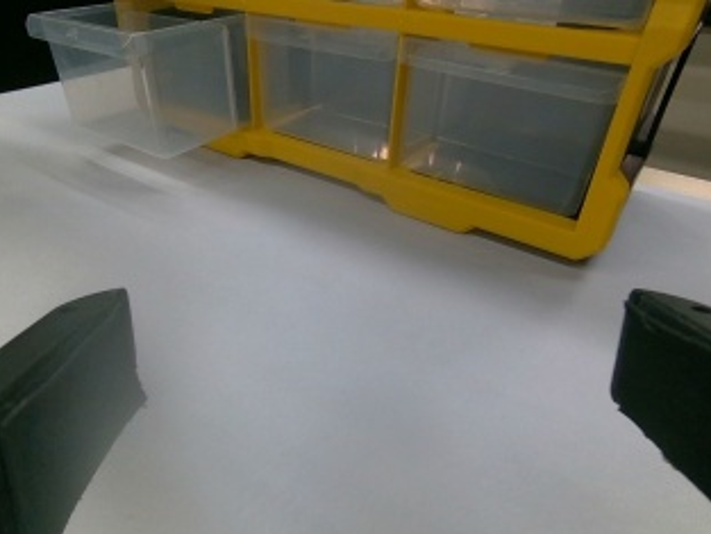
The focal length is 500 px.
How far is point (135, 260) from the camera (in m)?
0.273
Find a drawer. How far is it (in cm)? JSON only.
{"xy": [146, 71], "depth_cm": 29.8}
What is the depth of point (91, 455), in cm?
7.4
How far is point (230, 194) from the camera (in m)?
0.339
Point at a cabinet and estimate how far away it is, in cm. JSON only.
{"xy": [482, 194], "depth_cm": 29.4}
